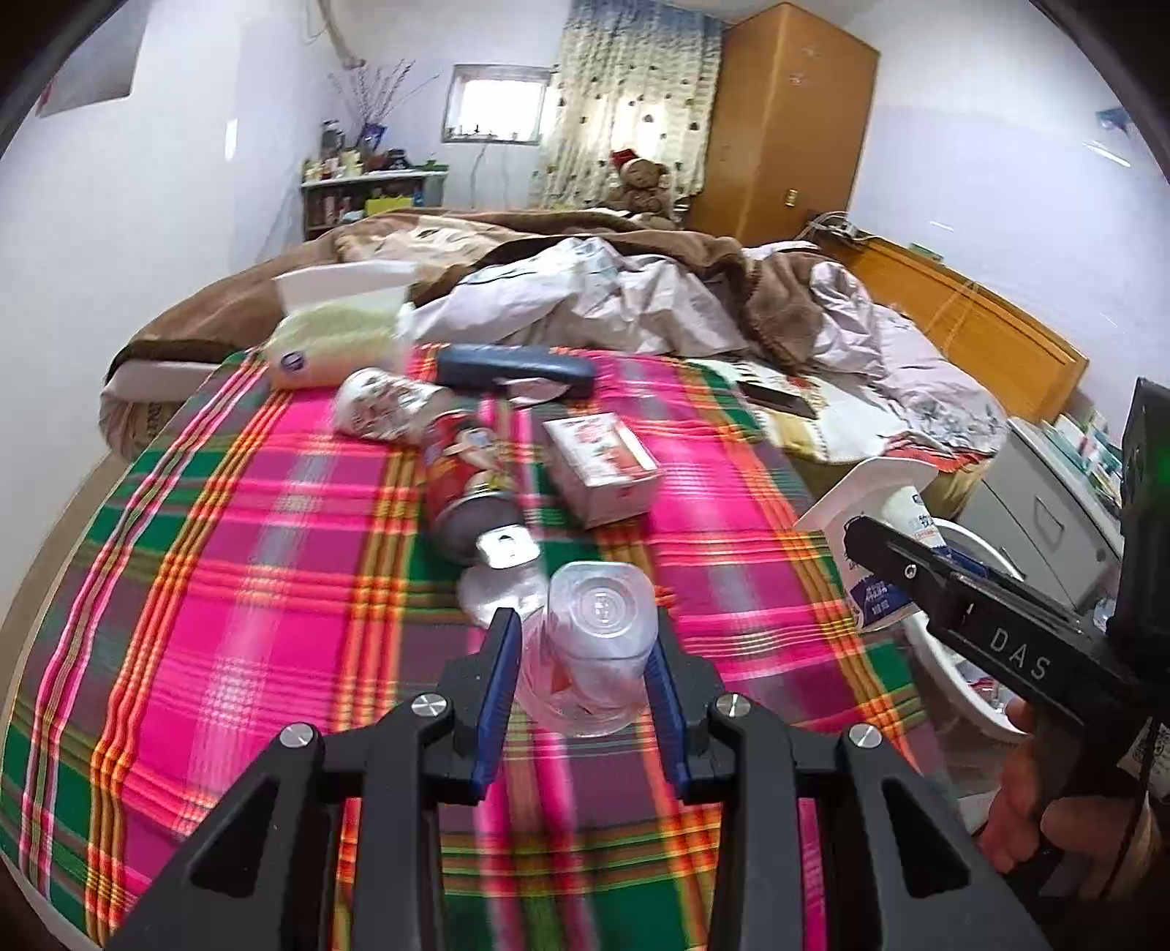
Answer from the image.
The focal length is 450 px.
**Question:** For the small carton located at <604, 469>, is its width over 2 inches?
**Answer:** Yes.

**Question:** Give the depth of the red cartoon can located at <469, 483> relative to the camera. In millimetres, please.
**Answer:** That's 215 millimetres.

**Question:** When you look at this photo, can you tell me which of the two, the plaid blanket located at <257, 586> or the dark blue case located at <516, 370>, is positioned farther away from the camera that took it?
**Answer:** The dark blue case is the farther one.

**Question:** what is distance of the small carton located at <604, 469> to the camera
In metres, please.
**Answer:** Estimated at 0.267 metres.

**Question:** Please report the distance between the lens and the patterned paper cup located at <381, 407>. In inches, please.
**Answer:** Around 11.8 inches.

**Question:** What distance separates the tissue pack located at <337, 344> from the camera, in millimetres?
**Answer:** 330 millimetres.

